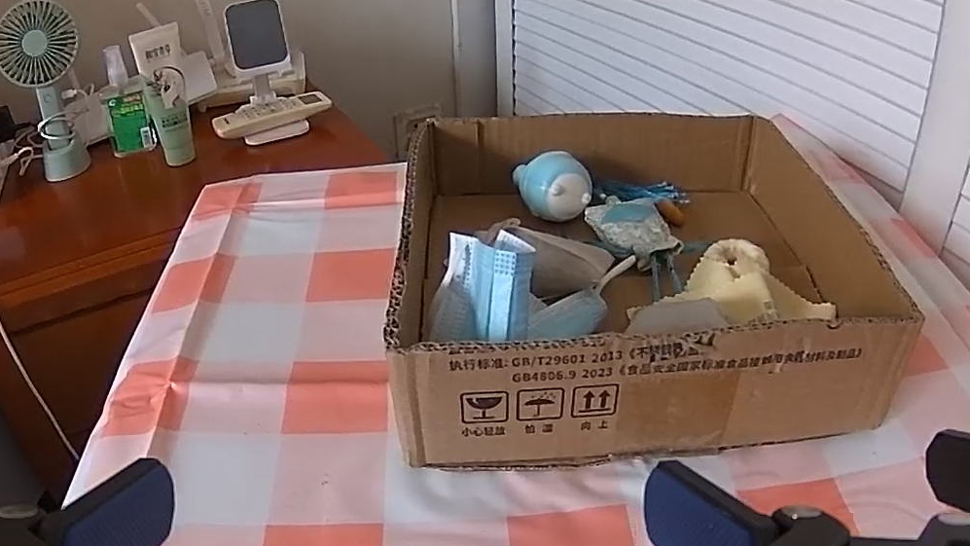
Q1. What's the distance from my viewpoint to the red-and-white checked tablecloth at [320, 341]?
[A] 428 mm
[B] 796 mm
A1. A

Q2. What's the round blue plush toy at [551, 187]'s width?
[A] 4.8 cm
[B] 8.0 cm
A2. A

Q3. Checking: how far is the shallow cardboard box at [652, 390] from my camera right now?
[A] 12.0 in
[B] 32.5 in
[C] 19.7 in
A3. A

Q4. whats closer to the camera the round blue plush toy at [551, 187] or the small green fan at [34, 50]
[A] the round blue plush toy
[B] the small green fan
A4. A

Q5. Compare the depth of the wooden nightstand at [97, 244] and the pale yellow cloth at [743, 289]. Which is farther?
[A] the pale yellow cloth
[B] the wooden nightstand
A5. B

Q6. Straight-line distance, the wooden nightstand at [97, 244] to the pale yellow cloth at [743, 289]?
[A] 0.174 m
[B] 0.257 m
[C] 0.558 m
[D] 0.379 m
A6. C

